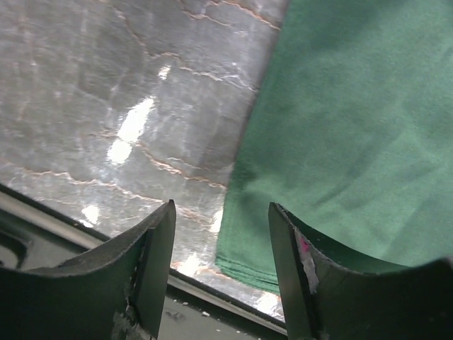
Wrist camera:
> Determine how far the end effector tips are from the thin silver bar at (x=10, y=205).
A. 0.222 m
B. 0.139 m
B.
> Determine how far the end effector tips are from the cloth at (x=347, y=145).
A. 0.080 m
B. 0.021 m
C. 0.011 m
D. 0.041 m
A.
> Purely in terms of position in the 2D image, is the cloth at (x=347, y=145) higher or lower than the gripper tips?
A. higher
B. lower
A.
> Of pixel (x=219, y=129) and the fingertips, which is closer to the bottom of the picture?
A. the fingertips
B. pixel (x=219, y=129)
A.
